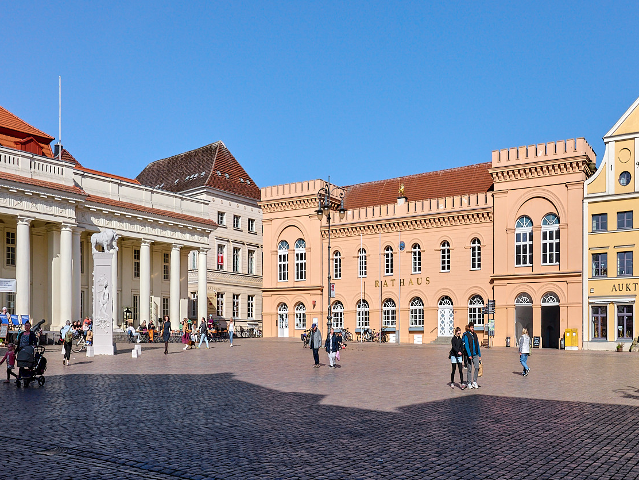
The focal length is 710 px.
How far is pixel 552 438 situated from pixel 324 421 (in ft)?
12.5

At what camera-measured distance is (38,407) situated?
46.2ft

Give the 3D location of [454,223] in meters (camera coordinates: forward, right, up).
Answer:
(51.00, 9.87, 1.16)

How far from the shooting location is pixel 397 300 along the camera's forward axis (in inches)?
2088

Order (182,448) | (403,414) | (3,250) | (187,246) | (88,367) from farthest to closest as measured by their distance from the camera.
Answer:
(187,246) → (3,250) → (88,367) → (403,414) → (182,448)

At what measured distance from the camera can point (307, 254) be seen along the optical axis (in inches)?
2287

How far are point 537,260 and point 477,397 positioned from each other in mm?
32607

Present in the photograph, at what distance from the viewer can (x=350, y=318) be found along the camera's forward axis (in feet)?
182

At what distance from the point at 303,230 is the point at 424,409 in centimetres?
4518

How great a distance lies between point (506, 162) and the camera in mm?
48093

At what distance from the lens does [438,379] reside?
2041 centimetres

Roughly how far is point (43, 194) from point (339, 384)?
3302 centimetres

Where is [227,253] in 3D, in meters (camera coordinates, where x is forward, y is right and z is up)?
(64.31, -8.01, -1.25)

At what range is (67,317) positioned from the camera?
46.6 meters

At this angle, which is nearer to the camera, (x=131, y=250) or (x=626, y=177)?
(x=626, y=177)

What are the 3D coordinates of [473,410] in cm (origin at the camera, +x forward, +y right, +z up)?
(1347, 299, -330)

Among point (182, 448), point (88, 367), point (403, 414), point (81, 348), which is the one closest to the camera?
point (182, 448)

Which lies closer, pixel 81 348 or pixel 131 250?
pixel 81 348

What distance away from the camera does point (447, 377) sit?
69.1 feet

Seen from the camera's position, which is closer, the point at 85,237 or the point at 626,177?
the point at 626,177

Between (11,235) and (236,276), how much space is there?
20.3 metres

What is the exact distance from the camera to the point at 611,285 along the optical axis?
141 ft

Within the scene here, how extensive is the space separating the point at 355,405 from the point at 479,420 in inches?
113
